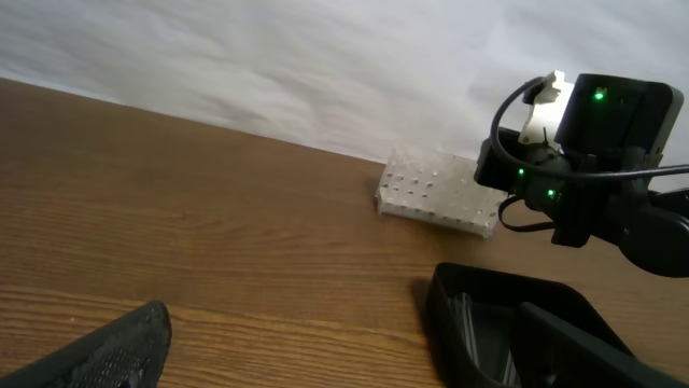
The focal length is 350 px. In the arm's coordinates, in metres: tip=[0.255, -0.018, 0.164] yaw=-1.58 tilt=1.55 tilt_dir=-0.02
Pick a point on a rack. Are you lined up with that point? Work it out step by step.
Rack: at (432, 193)
Where the gripper would land, going straight down: below the picture
Offset right in the picture ≈ 0.151 m
Offset up in the picture ≈ 0.385 m
Picture right, in the arm's axes = (cos(yaw), sin(yaw)) = (cos(-1.58), sin(-1.58)) = (-0.009, -1.000)
Picture up, in the arm's axes = (-sin(yaw), cos(yaw)) = (1.000, -0.009)
Move = offset right · picture right + offset up · picture up = 0.151 · (-0.009, -1.000) + 0.385 · (1.000, -0.009) = (0.384, -0.154) m
Target = tip + move = (0.255, -0.018) + (0.384, -0.154) = (0.639, -0.172) m
Distance to move = √(0.384² + (-0.154)²) = 0.414 m
Lined up (within 0.02 m)? 0.414 ≥ 0.02, so no
